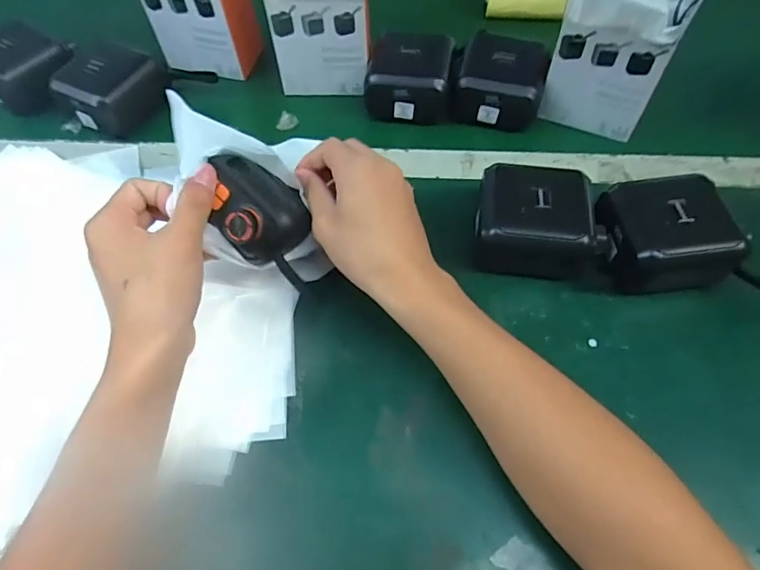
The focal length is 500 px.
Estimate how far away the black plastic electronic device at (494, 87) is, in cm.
52.3
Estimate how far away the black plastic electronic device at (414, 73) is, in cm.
53.0
